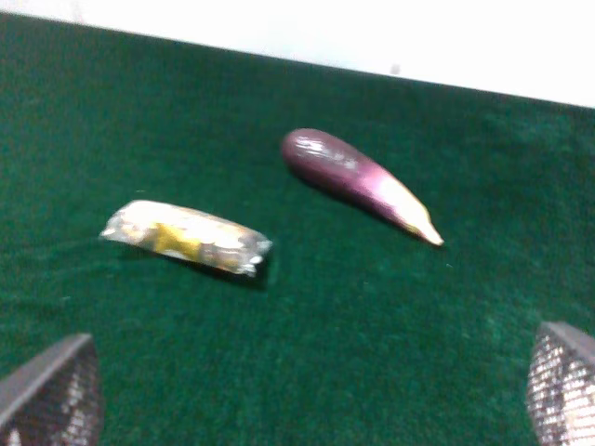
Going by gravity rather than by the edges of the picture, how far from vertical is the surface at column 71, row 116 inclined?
90°
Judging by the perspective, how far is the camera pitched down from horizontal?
48°
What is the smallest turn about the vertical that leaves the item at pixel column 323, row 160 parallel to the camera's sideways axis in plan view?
34°
